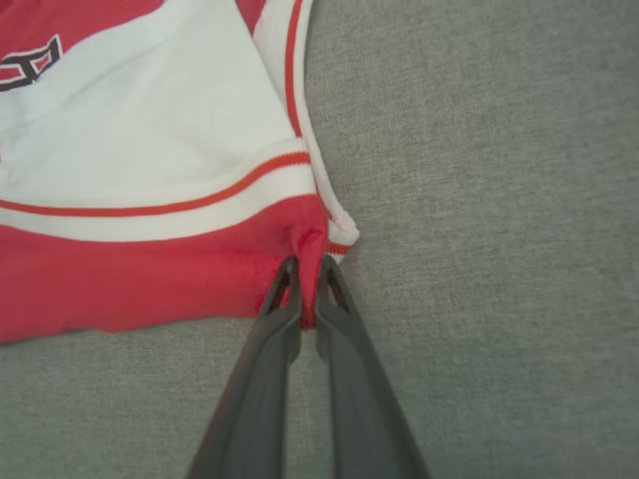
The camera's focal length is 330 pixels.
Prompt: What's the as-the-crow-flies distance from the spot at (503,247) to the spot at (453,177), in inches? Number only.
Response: 1.1

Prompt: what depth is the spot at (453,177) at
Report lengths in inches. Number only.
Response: 4.6

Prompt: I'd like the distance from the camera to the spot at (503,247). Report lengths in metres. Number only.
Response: 0.109

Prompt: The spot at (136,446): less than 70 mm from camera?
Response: No.

